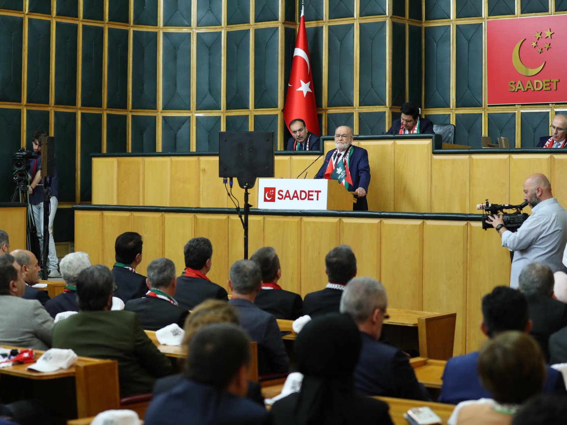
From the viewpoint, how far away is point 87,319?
12.3ft

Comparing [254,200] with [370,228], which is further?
[254,200]

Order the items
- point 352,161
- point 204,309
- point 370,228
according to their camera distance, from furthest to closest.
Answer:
point 352,161 > point 370,228 > point 204,309

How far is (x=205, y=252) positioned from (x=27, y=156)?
234 inches

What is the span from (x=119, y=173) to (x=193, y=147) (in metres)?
2.34

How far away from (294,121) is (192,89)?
10.3 ft

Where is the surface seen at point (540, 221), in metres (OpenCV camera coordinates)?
(1.81, 0.07, 5.76)

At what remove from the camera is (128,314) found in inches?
145

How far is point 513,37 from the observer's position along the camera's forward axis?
11239 millimetres

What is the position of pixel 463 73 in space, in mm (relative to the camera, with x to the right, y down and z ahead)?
(2519, -1947, 11455)

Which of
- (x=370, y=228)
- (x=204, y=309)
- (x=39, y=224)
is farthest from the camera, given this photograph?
(x=39, y=224)

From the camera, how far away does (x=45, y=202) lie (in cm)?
944

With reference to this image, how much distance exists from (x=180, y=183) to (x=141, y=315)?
5.30m

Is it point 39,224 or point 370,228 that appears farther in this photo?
point 39,224

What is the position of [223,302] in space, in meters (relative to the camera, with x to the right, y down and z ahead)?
(-0.21, 0.32, 2.88)

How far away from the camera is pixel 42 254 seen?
10211 mm

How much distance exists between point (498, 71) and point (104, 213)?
19.5 feet

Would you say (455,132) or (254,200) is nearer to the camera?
(254,200)

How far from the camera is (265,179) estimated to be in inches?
306

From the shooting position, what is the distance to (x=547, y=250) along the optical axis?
5780 mm

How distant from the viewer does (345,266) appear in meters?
4.63

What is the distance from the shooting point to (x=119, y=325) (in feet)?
12.1

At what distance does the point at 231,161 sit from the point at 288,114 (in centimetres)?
452
